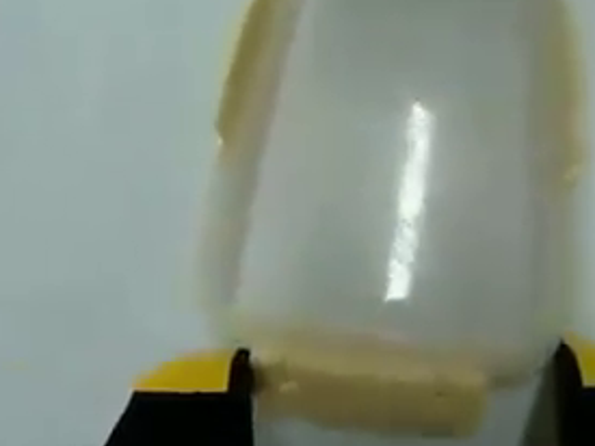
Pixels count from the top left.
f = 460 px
The spot at (312, 169) or the spot at (529, 302): which one is farther away from the camera?
=> the spot at (312, 169)
Work out whether the spot at (554, 83) or the spot at (167, 72) is the more distant one.
=> the spot at (167, 72)
What's the range from the camera to the spot at (126, 425)? A rough figure will do.
=> approximately 9cm
Between the spot at (529, 302) and the spot at (312, 169), how far is it? A rough figure will do.
=> approximately 8cm
What's the camera's distance to the spot at (412, 395)? A rough figure will do.
=> approximately 12cm
From the camera's point of view, is the spot at (282, 332) more than 6cm away? (Y/N)
=> Y
Estimate how far the spot at (412, 395) lies from the spot at (282, 332) in the physical scene. A rough figure will do.
=> approximately 4cm
